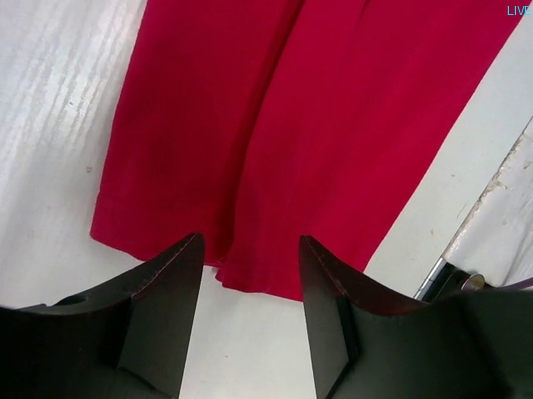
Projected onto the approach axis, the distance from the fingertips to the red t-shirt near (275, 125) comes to 6.0cm.
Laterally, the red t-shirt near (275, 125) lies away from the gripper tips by 1.2cm to the right.
